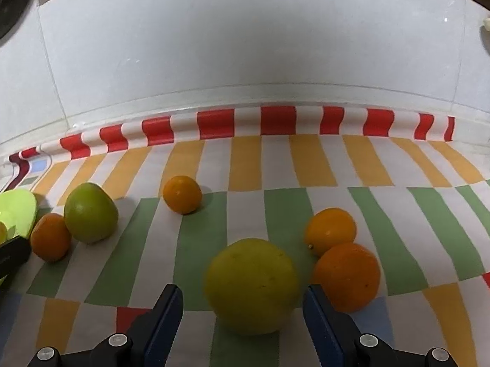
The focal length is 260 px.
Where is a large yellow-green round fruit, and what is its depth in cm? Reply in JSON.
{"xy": [251, 287], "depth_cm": 11.8}
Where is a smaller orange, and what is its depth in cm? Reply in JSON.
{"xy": [51, 238], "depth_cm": 17.2}
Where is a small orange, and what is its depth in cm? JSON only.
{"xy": [348, 271], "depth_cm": 12.9}
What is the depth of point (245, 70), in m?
0.28
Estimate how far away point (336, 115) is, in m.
0.29
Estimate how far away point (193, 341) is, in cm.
13.8
